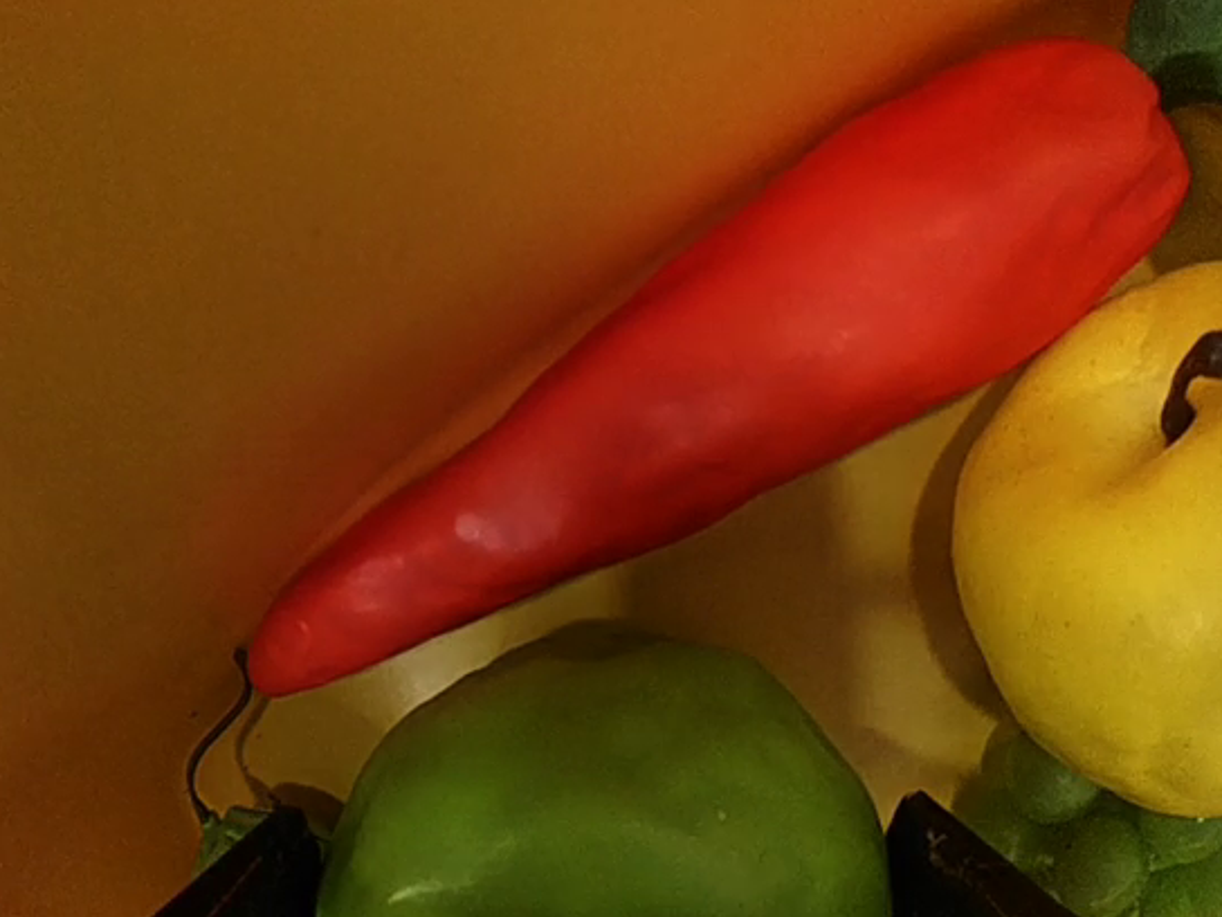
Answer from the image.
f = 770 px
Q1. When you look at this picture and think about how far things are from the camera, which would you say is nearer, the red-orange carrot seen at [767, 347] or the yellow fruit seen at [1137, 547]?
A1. yellow fruit

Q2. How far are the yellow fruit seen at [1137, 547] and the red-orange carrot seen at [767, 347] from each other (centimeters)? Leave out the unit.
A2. 5.0

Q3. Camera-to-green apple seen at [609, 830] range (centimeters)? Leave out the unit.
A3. 6.8

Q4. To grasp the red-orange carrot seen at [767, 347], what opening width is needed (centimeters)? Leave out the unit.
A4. 3.1

